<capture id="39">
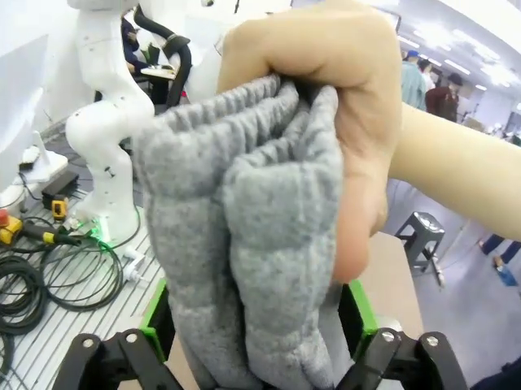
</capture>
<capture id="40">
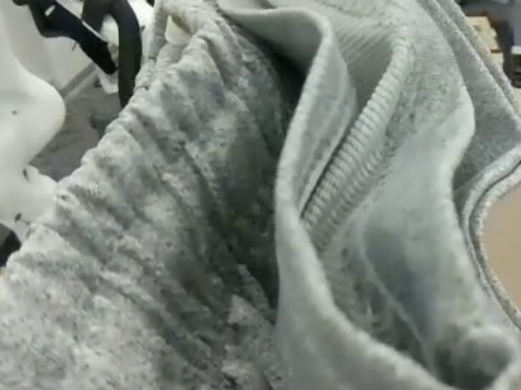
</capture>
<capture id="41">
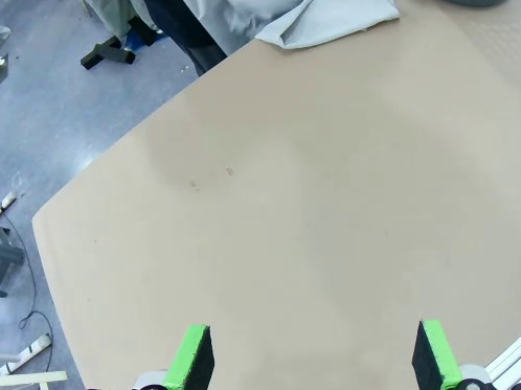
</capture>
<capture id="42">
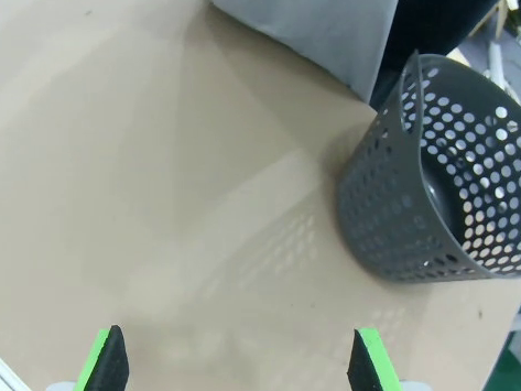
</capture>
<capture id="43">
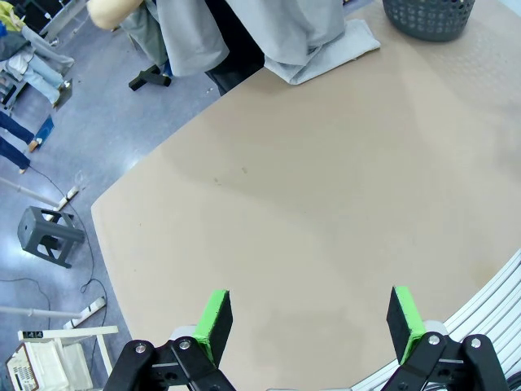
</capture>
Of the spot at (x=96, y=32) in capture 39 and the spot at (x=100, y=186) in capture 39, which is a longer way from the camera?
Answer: the spot at (x=100, y=186) in capture 39
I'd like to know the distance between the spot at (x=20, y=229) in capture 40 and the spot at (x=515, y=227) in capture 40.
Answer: around 742 millimeters
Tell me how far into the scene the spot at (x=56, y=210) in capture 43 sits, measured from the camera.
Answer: around 2024 millimeters
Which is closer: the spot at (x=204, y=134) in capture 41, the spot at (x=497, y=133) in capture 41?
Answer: the spot at (x=497, y=133) in capture 41
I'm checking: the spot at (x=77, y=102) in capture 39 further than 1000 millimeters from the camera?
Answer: yes
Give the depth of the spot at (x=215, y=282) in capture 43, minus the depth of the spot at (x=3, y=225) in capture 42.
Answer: 91 millimeters
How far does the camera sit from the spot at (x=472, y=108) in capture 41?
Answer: around 454 millimeters
